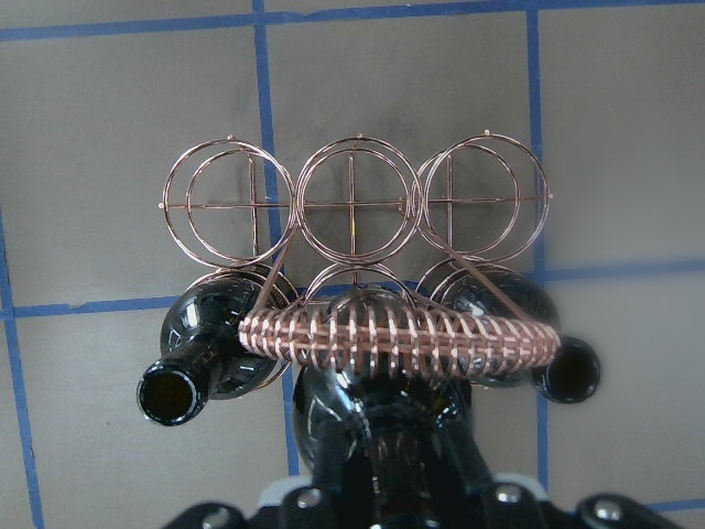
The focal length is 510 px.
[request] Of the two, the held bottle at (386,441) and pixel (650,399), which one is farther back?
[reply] pixel (650,399)
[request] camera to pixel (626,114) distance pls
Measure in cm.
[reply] 45.7 cm
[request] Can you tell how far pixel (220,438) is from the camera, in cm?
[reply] 47.8 cm
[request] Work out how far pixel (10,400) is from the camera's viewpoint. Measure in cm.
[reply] 46.6 cm
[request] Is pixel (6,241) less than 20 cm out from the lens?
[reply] no
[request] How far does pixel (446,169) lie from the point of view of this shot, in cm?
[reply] 45.5 cm
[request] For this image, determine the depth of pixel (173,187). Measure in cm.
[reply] 45.0 cm
